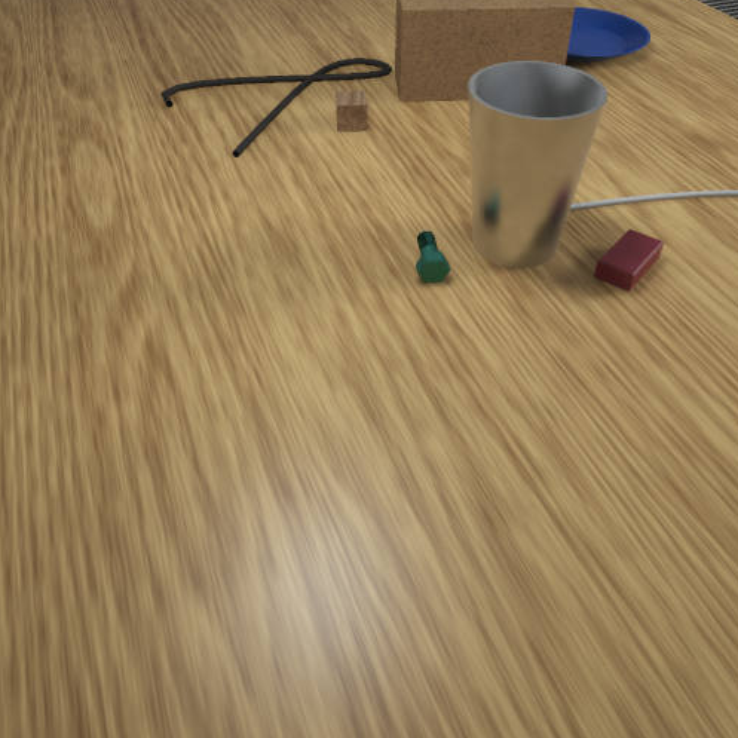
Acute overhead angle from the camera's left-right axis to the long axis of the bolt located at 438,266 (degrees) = 85
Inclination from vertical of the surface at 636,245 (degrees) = 90
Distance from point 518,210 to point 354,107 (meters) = 0.223
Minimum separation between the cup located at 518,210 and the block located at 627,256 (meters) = 0.030
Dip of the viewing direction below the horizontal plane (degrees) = 44
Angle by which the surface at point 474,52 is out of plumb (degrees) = 0
